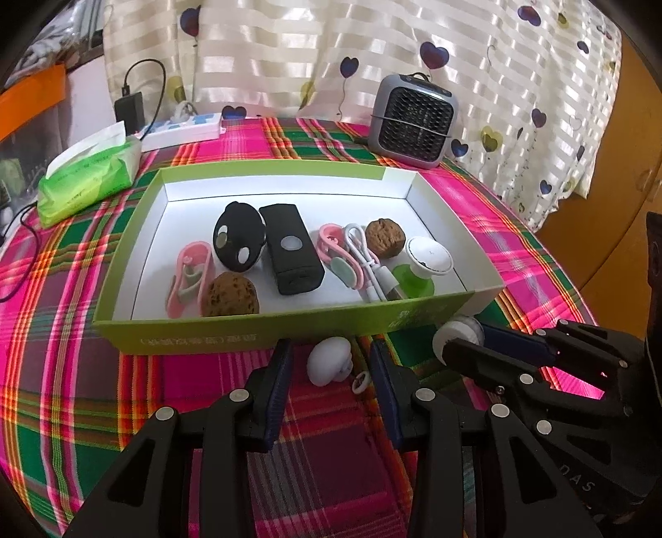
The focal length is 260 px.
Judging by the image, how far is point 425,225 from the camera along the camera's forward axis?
22.9 cm

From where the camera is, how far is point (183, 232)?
16.7cm

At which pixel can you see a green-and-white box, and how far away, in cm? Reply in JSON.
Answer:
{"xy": [265, 335], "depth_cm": 11.4}

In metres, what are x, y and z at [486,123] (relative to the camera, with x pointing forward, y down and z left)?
(0.478, -0.412, -0.406)

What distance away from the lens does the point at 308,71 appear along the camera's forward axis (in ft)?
1.11

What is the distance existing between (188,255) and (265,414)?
0.354 feet

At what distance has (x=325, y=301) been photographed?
15.3 cm

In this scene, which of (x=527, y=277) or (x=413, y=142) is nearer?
(x=527, y=277)

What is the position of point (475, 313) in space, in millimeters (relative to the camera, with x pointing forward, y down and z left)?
(165, 24, -106)

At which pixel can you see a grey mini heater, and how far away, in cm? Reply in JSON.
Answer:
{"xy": [416, 120], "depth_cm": 28.8}

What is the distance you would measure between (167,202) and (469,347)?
251mm

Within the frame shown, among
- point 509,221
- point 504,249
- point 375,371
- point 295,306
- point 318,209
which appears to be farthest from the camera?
point 509,221

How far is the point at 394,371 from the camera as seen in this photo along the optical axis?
92 mm

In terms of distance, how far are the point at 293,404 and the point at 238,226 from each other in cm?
10.5

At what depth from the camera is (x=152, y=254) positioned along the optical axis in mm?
149

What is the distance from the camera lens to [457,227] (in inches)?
7.41

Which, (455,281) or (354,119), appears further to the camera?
(354,119)

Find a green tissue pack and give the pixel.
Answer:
[89, 176]

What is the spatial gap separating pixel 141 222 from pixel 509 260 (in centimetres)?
34.4

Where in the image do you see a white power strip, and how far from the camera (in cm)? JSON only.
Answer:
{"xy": [182, 128], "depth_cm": 27.0}

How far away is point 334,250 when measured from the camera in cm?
16.1
